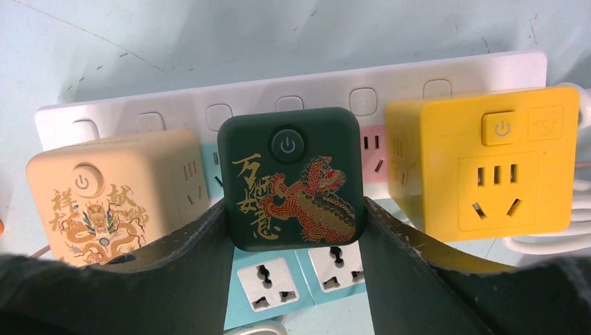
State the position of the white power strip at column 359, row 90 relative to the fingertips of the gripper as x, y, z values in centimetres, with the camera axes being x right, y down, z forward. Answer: (3.5, -6.1, 1.9)
